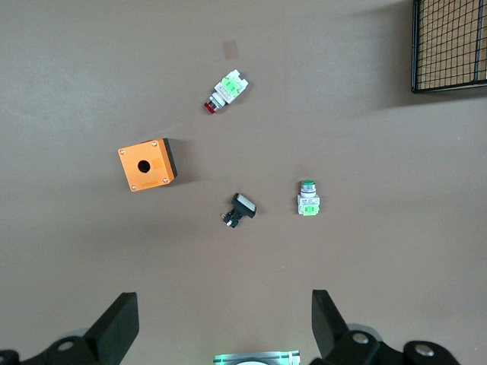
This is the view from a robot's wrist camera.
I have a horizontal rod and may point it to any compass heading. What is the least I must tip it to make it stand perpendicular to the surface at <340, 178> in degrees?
90
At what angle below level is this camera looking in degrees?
77
